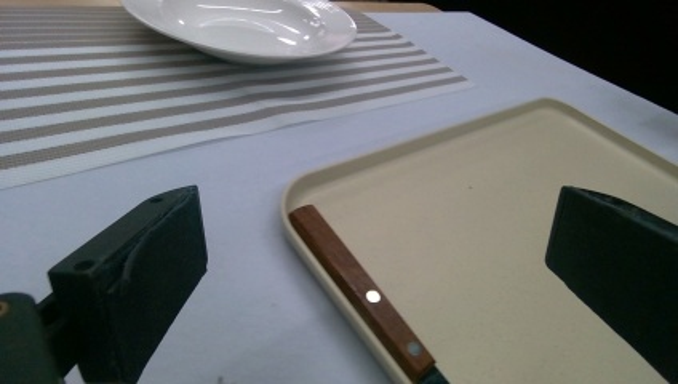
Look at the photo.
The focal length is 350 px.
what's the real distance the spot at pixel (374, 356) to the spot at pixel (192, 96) 8.7 in
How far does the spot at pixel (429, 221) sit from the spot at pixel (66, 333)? 7.5 in
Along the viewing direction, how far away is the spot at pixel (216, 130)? 9.4 in
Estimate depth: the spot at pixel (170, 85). 10.4 in
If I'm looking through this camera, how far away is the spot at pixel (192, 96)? 10.3 in
